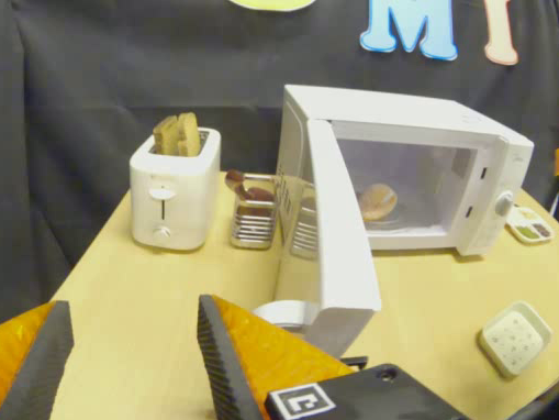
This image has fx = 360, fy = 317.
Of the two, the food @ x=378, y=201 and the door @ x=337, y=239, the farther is the food.
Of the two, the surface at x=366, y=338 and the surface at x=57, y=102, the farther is the surface at x=57, y=102.
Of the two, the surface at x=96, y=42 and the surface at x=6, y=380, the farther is the surface at x=96, y=42.
